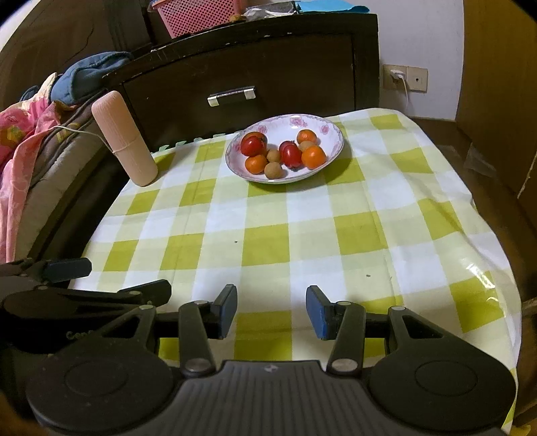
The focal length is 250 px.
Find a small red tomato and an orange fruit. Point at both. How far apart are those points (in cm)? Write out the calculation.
Small red tomato: at (291, 155), depth ≈ 34.1 cm
Orange fruit: at (314, 156), depth ≈ 32.6 cm
Offset across the image ≈ 3.0 cm
Depth offset = 34.1 - 32.6 = 1.5 cm
Distance = √(offset across the image² + depth offset²) = √(3.0² + 1.5²) = 3.4 cm
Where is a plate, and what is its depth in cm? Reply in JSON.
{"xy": [284, 127], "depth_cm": 41.9}
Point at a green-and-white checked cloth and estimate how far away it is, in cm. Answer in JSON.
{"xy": [386, 227], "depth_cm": 27.2}
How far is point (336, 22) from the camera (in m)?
0.29
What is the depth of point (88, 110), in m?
0.37
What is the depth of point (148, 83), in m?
0.39
